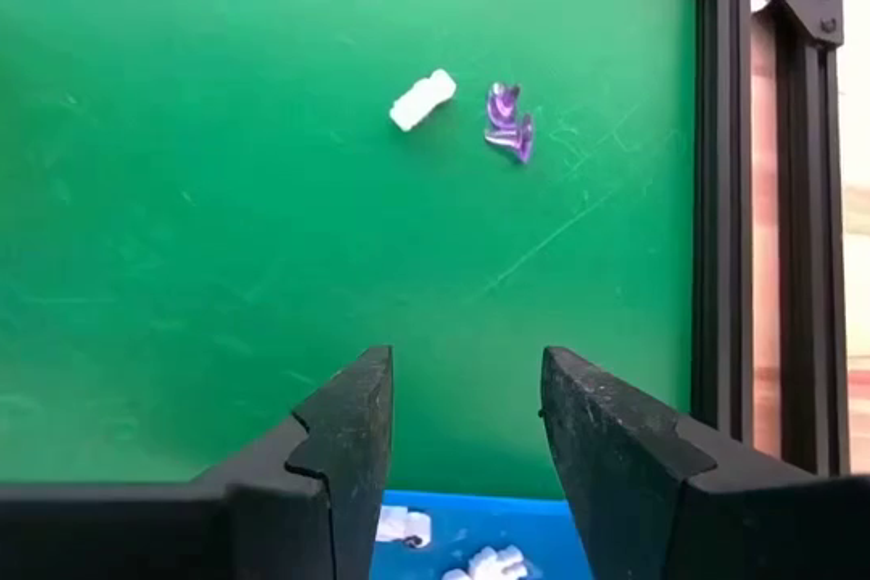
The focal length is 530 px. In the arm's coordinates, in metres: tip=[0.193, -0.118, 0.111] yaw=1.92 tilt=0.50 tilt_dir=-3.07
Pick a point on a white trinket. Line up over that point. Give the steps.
White trinket: at (421, 100)
Going straight down, the gripper lands at: (414, 363)
Gap right in the image: about 0.002 m
Gap up in the image: about 0.119 m
Image right, in the arm's axes = (cos(yaw), sin(yaw)) = (cos(1.92), sin(1.92)) = (-0.342, 0.940)
Image up, in the arm's axes = (-sin(yaw), cos(yaw)) = (-0.940, -0.342)
Move = gap right * image right + gap up * image up = 0.002 * (-0.342, 0.940) + 0.119 * (-0.940, -0.342) = (-0.113, -0.039) m
Target = tip + move = (0.193, -0.118) + (-0.113, -0.039) = (0.080, -0.157) m
Length of the move = sqrt((-0.113)^2 + (-0.039)^2) = 0.120 m
Already lined up (within 0.02 m)? 0.120 >= 0.02, so no
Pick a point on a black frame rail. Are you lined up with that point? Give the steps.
Black frame rail: at (724, 242)
Going straight down, the gripper lands at: (414, 363)
Gap right in the image: about 0.150 m
Gap up in the image: about 0.057 m
Image right, in the arm's axes = (cos(yaw), sin(yaw)) = (cos(1.92), sin(1.92)) = (-0.342, 0.940)
Image up, in the arm's axes = (-sin(yaw), cos(yaw)) = (-0.940, -0.342)
Move = gap right * image right + gap up * image up = 0.150 * (-0.342, 0.940) + 0.057 * (-0.940, -0.342) = (-0.105, 0.122) m
Target = tip + move = (0.193, -0.118) + (-0.105, 0.122) = (0.088, 0.004) m
Length of the move = sqrt((-0.105)^2 + 0.122^2) = 0.161 m
Lined up (within 0.02 m)? 0.161 >= 0.02, so no
